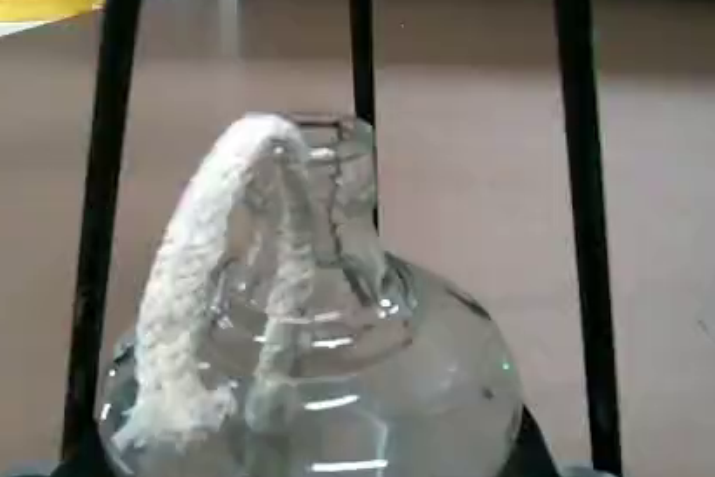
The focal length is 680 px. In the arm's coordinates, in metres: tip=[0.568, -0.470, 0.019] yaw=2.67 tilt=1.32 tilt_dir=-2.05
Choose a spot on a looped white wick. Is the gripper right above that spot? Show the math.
Looped white wick: at (176, 408)
Spot straight below the gripper: (323, 409)
Gap right in the image ≈ -0.019 m
Gap up in the image ≈ -0.044 m
Image right, in the arm's axes = (cos(yaw), sin(yaw)) = (cos(2.67), sin(2.67)) = (-0.891, 0.454)
Image up, in the arm's axes = (-sin(yaw), cos(yaw)) = (-0.454, -0.891)
Move = gap right × image right + gap up × image up = -0.019 × (-0.891, 0.454) + (-0.044) × (-0.454, -0.891) = (0.037, 0.031) m
Goal = tip + move = (0.568, -0.470) + (0.037, 0.031) = (0.605, -0.439) m
Length of the move = √(0.037² + 0.031²) = 0.048 m
Lined up (within 0.02 m)? 0.048 ≥ 0.02, so no
